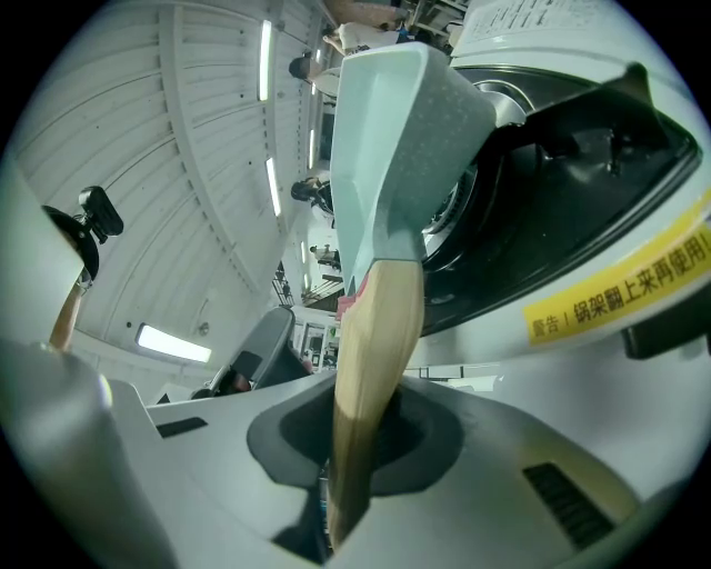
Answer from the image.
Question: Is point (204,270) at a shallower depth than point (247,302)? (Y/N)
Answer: Y

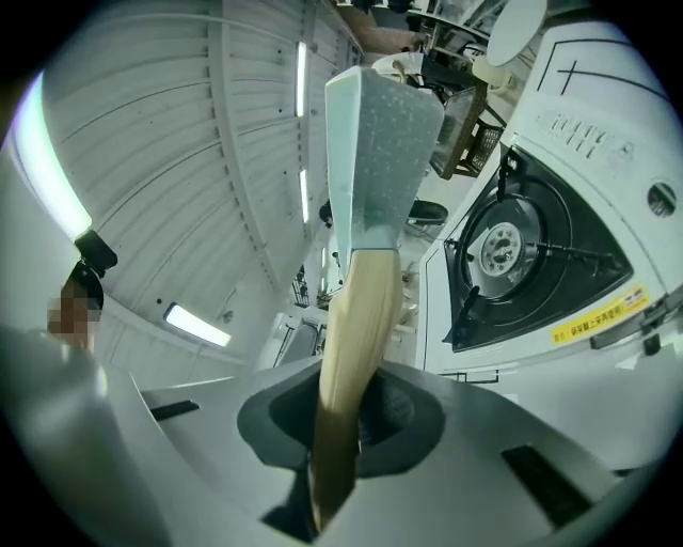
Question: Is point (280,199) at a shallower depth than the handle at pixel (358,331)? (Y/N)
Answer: N

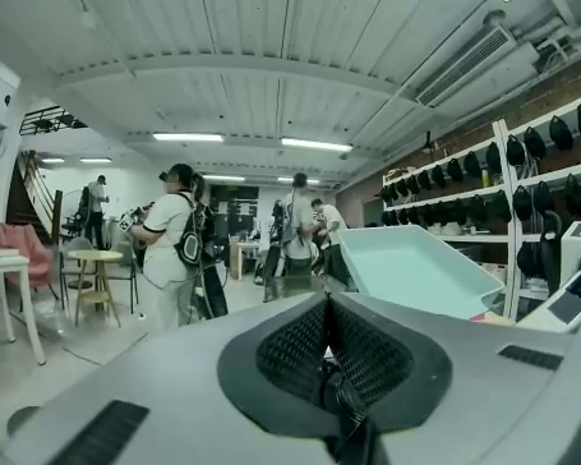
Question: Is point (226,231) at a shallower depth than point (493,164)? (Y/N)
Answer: N

